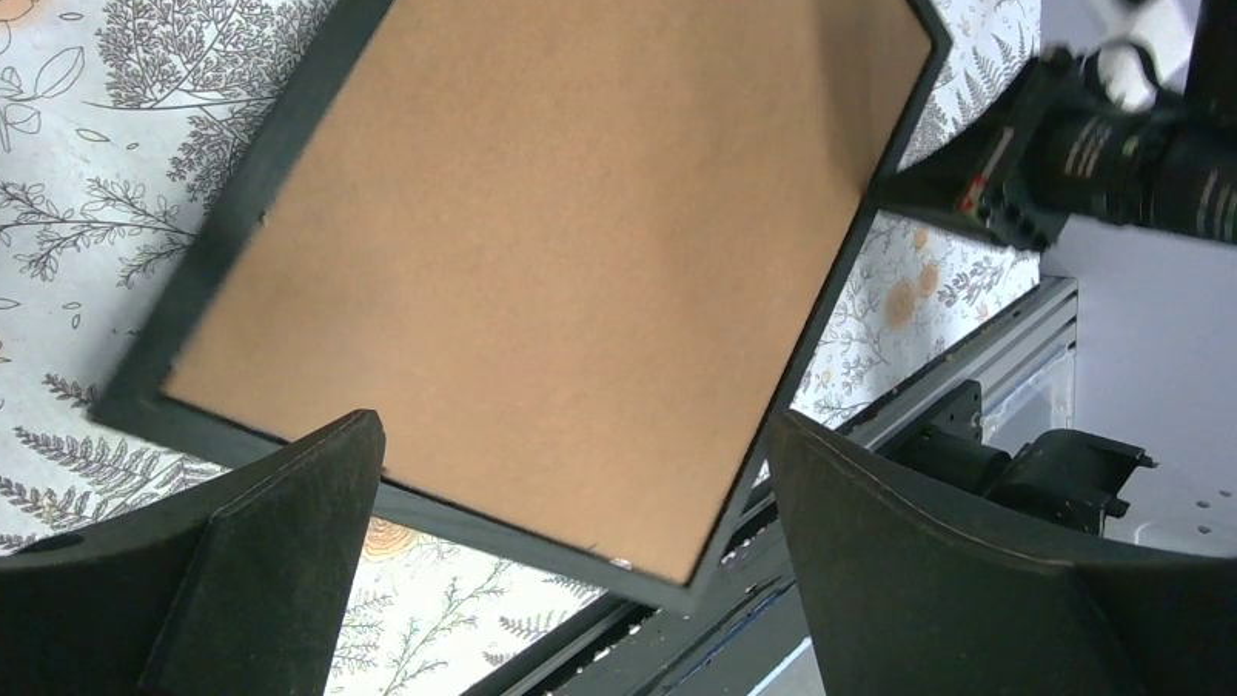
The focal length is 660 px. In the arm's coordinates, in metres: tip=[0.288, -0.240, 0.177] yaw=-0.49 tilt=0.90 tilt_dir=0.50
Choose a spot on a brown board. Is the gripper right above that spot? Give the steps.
Brown board: pixel (546, 236)
Spot straight below the gripper: (367, 327)
Gap right in the image ≈ 0.085 m
Gap up in the image ≈ 0.036 m
Image right, in the arm's axes = (cos(yaw), sin(yaw)) = (cos(-0.49), sin(-0.49)) = (0.882, -0.471)
Image up, in the arm's axes = (-sin(yaw), cos(yaw)) = (0.471, 0.882)
Move = gap right × image right + gap up × image up = 0.085 × (0.882, -0.471) + 0.036 × (0.471, 0.882) = (0.092, -0.008) m
New position = tip + move = (0.288, -0.240) + (0.092, -0.008) = (0.380, -0.248) m
Length of the move = √(0.092² + (-0.008)²) = 0.092 m
Lined up (within 0.02 m)? 0.092 ≥ 0.02, so no
